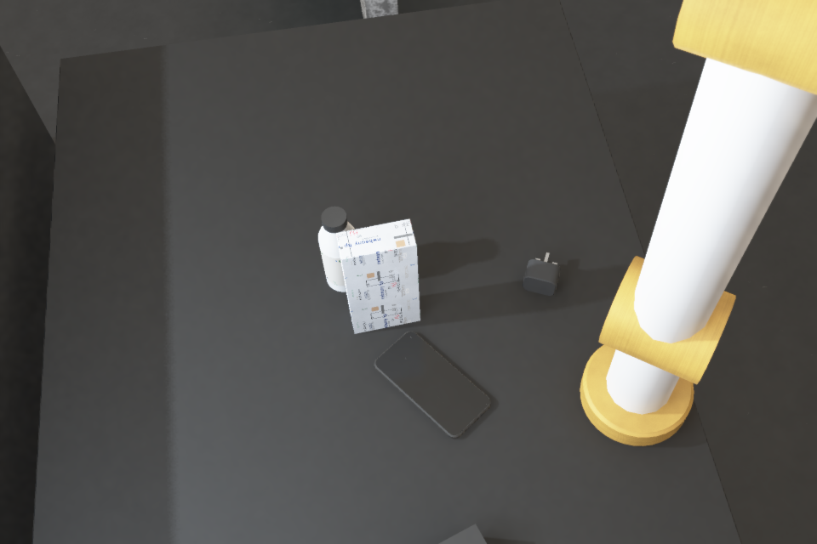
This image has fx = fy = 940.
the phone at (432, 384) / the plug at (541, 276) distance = 19.3 cm
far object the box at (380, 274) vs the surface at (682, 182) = the box at (380, 274)
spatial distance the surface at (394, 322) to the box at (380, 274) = 12.0 cm
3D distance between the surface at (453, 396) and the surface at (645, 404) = 22.3 cm
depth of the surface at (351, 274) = 105.8 cm
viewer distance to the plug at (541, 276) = 117.3 cm
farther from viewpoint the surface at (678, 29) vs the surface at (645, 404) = the surface at (645, 404)
